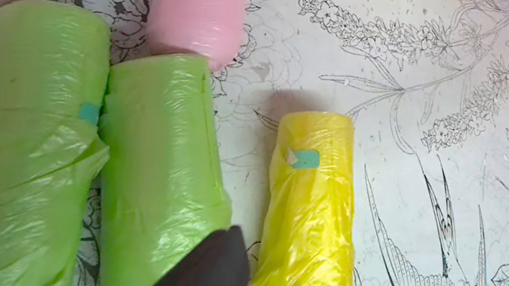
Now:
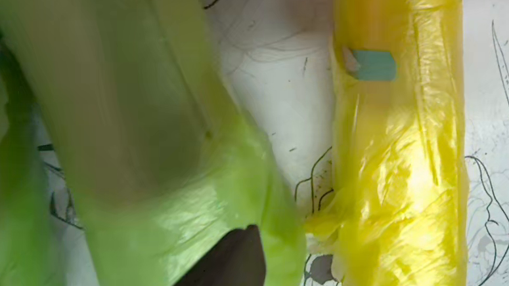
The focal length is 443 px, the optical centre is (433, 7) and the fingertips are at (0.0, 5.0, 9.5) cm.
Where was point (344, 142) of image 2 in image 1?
[278, 217]
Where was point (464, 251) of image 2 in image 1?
out of view
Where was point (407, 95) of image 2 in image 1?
[324, 178]
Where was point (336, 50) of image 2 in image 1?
[281, 153]
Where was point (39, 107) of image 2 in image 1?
[119, 156]
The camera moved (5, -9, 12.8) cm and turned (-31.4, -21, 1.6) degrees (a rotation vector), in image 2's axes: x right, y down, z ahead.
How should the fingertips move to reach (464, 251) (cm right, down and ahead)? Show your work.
Match in image 1: out of view, so can't triangulate
Depth ~ 17.7 cm
Right of the camera ~ 1.3 cm
Down from the camera ~ 9.2 cm
Offset = (right, down, depth) - fingertips = (1.3, 9.2, 17.7) - (0.0, 5.0, 9.5) = (1.3, 4.2, 8.2) cm
Would the fingertips close on that exact spot? no
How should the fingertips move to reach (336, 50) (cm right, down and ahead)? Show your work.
Match in image 1: (281, 153)
Lens distortion: small, but non-square pixels can throw off triangulation
Depth ~ 16.4 cm
Right of the camera = (x - centre x) * depth / focal length = (336 - 433) * 16.4 / 443 = -3.6 cm
Down from the camera = (y - centre y) * depth / focal length = (50 - 7) * 16.4 / 443 = 1.6 cm
Offset = (right, down, depth) - fingertips = (-3.6, 1.6, 16.4) - (0.0, 5.0, 9.5) = (-3.6, -3.4, 6.9) cm
Would the fingertips close on that exact spot? no
